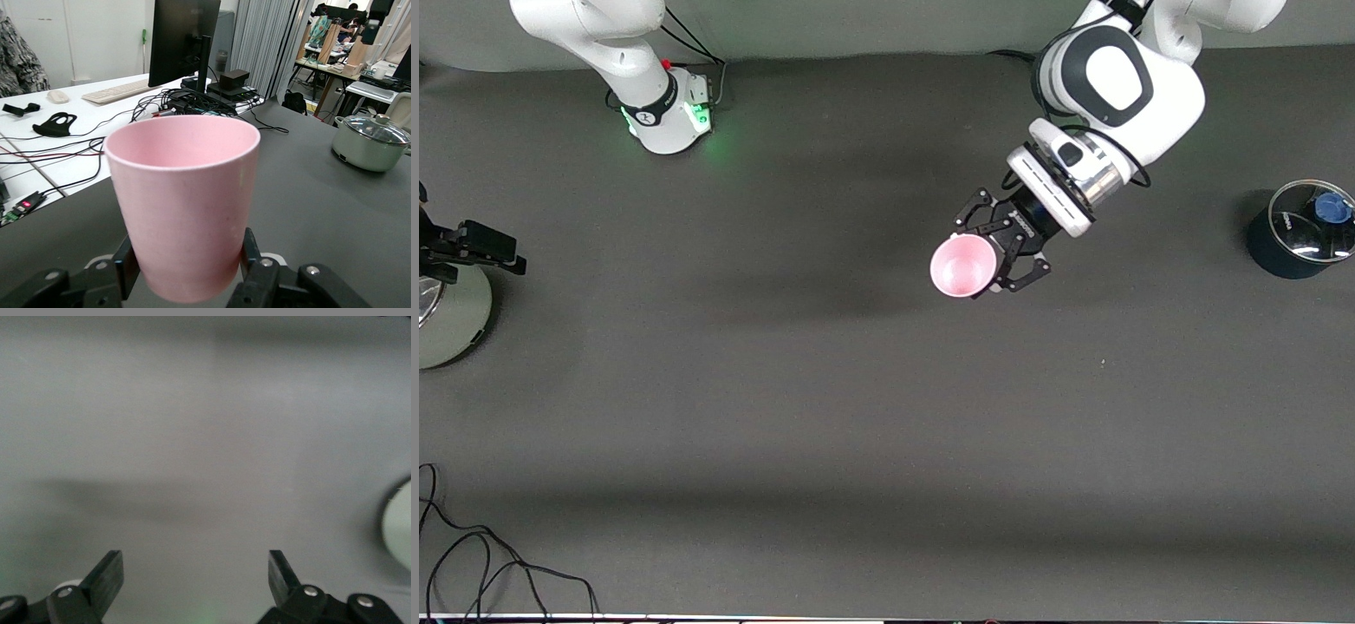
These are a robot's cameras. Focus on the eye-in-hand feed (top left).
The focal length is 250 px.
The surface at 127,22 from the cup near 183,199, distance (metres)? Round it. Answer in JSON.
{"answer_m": 2.73}
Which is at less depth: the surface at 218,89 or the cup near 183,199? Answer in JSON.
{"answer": "cup near 183,199"}
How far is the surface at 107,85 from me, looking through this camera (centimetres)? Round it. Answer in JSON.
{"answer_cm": 129}
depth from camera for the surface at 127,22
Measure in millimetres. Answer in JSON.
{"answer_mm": 2368}
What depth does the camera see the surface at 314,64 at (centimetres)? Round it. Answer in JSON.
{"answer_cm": 251}
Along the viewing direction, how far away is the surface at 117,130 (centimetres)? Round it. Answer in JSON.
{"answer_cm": 12}
